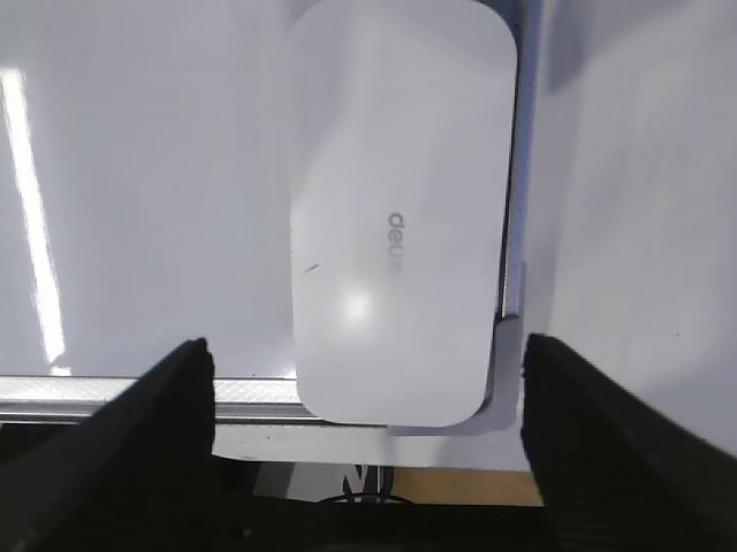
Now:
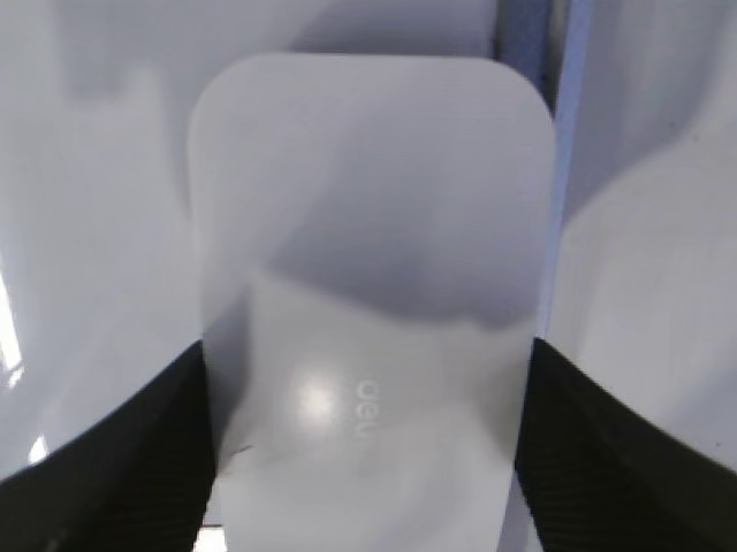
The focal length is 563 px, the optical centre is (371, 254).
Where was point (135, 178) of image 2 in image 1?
[242, 103]
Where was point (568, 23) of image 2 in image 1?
out of view
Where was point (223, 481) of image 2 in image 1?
[298, 294]
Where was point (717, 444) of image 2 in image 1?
[678, 334]
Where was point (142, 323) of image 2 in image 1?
[239, 213]
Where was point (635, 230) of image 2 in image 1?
[596, 149]
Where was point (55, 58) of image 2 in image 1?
[198, 20]
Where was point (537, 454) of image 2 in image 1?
on the gripper
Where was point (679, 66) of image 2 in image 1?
[620, 24]
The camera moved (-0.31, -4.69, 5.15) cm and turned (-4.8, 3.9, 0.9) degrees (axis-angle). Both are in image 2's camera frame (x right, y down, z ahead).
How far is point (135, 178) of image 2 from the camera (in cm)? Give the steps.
Match in image 1: (242, 103)
Lens distortion: small
Without the rotation = (242, 103) rotated by (4.8, -3.9, -0.9) degrees = (194, 50)
Disparity in y = 50 - 178 = -128 px
Pixels from centre = 50 - 254 = -204 px
Depth = (focal length * move down - pixels from centre * move ahead) / disparity = (563 * (-4.69) - (-204) * 5.15) / (-128) = (-2640.47 - (-1050.6)) / (-128) = -1589.87 / (-128) = 12.4 cm
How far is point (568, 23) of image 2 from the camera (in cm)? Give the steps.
Match in image 1: out of view, so can't triangulate
Depth ≈ 11.1 cm
